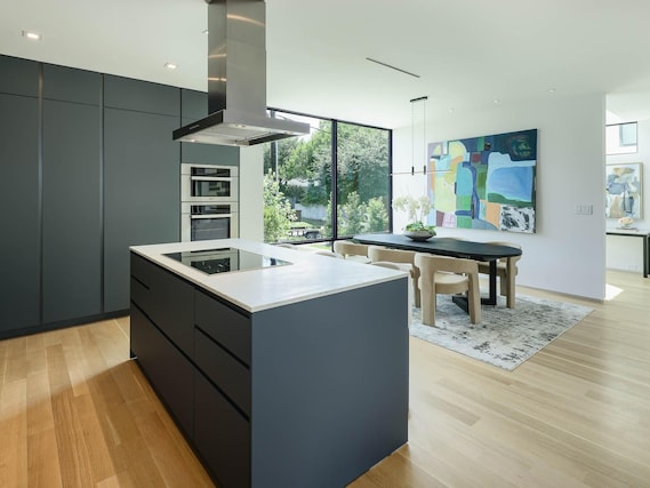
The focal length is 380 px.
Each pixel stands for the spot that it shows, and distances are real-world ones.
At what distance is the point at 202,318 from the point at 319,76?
3.25m

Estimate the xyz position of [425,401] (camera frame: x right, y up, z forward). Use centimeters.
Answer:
(66, -104, 249)

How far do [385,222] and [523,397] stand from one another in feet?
16.9

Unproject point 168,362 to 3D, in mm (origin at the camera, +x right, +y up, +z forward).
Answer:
(-941, -714, 2281)

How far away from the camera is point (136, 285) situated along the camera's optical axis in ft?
9.65

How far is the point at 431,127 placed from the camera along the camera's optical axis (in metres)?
6.52

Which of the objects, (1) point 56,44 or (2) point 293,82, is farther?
(2) point 293,82

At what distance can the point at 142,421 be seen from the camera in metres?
2.28

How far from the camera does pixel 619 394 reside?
8.32ft

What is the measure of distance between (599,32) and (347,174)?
409 centimetres

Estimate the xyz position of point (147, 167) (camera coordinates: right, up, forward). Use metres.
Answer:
(-2.00, 0.87, 4.29)

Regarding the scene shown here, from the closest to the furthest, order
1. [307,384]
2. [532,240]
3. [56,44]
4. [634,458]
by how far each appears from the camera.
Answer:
[307,384] → [634,458] → [56,44] → [532,240]

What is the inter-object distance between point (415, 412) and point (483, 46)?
3085 millimetres

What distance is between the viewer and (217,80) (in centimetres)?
257

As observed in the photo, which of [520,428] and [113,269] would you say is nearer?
[520,428]

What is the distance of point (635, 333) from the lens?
3.71 metres

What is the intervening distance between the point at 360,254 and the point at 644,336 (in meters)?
2.91

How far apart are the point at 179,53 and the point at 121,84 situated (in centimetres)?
105

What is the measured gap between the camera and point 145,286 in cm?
273

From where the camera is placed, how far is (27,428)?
2218 millimetres

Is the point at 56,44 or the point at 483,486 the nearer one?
the point at 483,486

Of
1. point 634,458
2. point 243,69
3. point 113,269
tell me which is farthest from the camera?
point 113,269

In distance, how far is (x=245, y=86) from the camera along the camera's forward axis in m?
2.54
